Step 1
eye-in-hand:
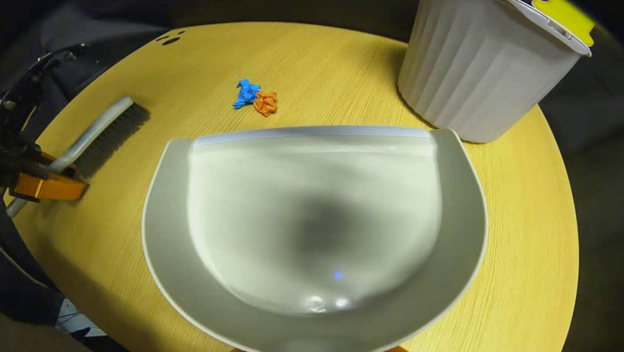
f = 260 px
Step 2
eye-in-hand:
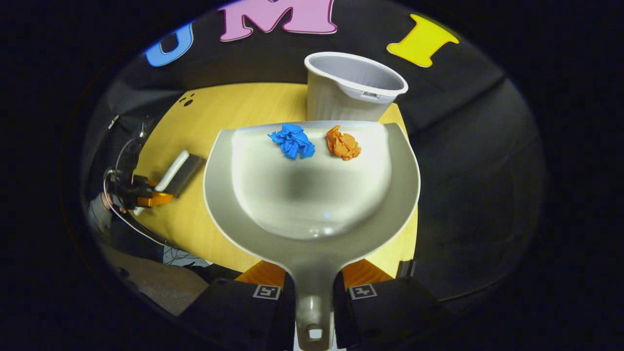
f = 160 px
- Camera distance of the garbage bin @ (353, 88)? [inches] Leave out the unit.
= 8.0
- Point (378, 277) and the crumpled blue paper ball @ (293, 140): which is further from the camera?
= crumpled blue paper ball @ (293, 140)
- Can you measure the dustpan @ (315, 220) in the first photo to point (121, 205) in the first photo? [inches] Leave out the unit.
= 9.8
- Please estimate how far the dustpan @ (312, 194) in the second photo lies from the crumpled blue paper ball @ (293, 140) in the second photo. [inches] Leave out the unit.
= 2.8
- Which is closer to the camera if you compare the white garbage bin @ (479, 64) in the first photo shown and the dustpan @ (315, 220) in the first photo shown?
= dustpan
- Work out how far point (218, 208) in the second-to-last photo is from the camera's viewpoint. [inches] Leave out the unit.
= 6.4
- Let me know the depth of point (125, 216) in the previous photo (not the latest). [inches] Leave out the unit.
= 9.0
